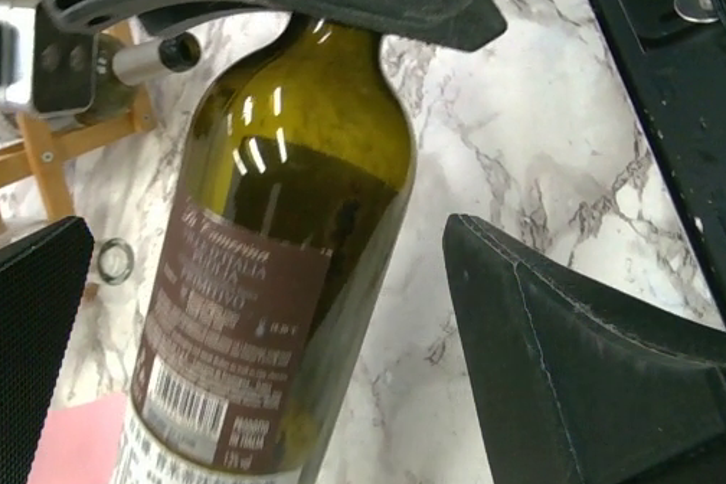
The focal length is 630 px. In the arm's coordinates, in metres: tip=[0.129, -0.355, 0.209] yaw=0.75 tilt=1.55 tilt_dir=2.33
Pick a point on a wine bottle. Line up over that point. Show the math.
Wine bottle: at (300, 149)
Spot straight below the gripper: (544, 415)
Offset right in the image ≈ 0.002 m
Offset up in the image ≈ 0.032 m
Image right, in the arm's axes = (cos(yaw), sin(yaw)) = (cos(0.75), sin(0.75)) = (0.732, 0.682)
Image up, in the arm's axes = (-sin(yaw), cos(yaw)) = (-0.682, 0.732)
Move = offset right × image right + offset up × image up = 0.002 × (0.732, 0.682) + 0.032 × (-0.682, 0.732) = (-0.020, 0.025) m
Target = tip + move = (0.129, -0.355) + (-0.020, 0.025) = (0.109, -0.330) m
Length of the move = √((-0.020)² + 0.025²) = 0.032 m
Lined up already (within 0.02 m)? 0.032 ≥ 0.02, so no
